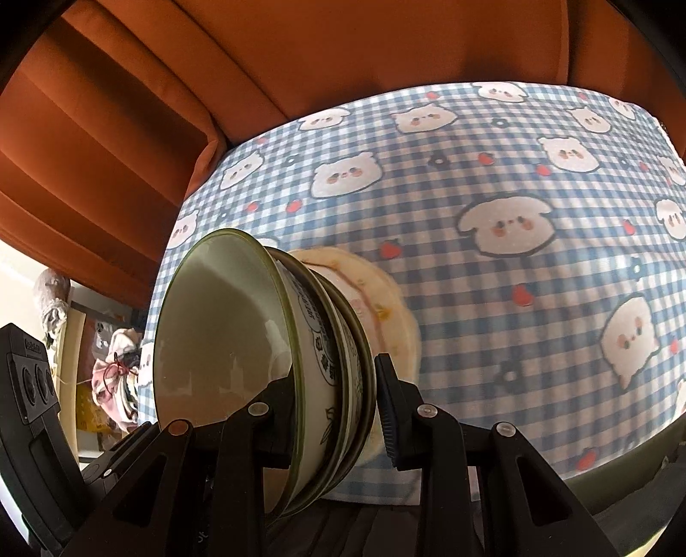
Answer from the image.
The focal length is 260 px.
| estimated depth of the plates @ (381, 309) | 20.0 centimetres |
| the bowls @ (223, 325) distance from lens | 14.2 centimetres |
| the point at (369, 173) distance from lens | 31.3 centimetres |
